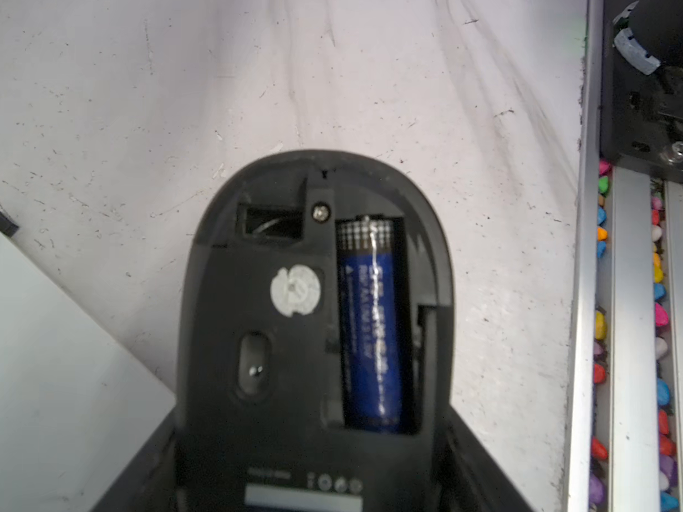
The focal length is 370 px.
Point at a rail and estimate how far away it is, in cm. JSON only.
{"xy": [626, 346], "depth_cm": 19.4}
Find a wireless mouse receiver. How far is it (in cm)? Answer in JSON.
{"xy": [3, 224], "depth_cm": 21.2}
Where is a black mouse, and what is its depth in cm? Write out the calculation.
Location: (310, 324)
Edges: (178, 348), (452, 355)
Size in the image = √((452 - 178)² + (355 - 348)²) = 274 px
True size ≈ 5.7 cm
Distance = focal length · true size / size in the image = 370 · 5.7 / 274 = 7.7 cm
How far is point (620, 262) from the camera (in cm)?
21.2
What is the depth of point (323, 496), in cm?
7.1
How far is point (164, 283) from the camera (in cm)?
20.3
